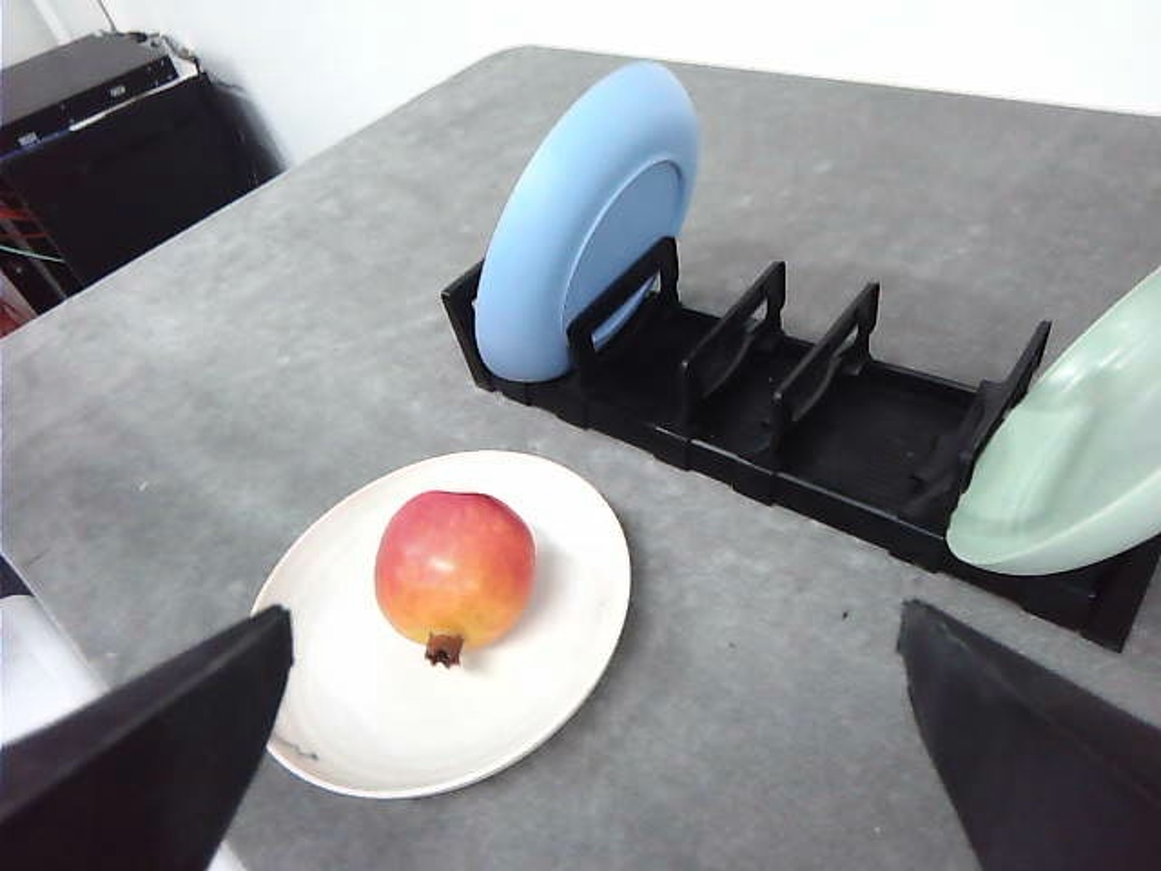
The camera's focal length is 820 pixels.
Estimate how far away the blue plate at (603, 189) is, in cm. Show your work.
Actual size ≈ 18.2 cm
Edge pixels: (479, 349), (685, 93)
Size in pixels = √((685 − 479)² + (349 − 93)²) = 329 px
Distance from the camera = focal length × actual size ÷ size in pixels = 820 × 18.2 ÷ 329 = 45.4 cm
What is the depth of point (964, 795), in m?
0.10
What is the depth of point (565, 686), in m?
0.38
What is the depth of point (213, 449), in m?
0.58
